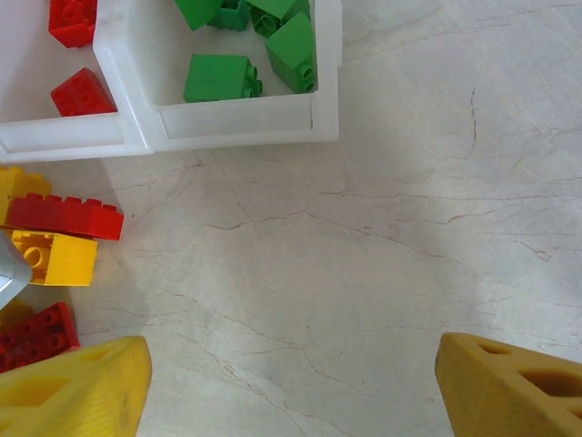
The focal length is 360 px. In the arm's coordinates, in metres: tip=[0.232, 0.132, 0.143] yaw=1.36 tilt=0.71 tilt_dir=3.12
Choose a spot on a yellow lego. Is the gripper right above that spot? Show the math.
Yellow lego: at (61, 259)
Spot straight below the gripper: (325, 326)
Error right in the image: about -0.161 m
Error up in the image: about 0.040 m
Image right, in the arm's axes = (cos(yaw), sin(yaw)) = (cos(1.36), sin(1.36)) = (0.209, 0.978)
Image up, in the arm's axes = (-sin(yaw), cos(yaw)) = (-0.978, 0.209)
Move = error right * image right + error up * image up = -0.161 * (0.209, 0.978) + 0.040 * (-0.978, 0.209) = (-0.073, -0.149) m
New position = tip + move = (0.232, 0.132) + (-0.073, -0.149) = (0.159, -0.017) m
Distance to move = sqrt((-0.073)^2 + (-0.149)^2) = 0.166 m
Lined up (within 0.02 m)? 0.166 >= 0.02, so no
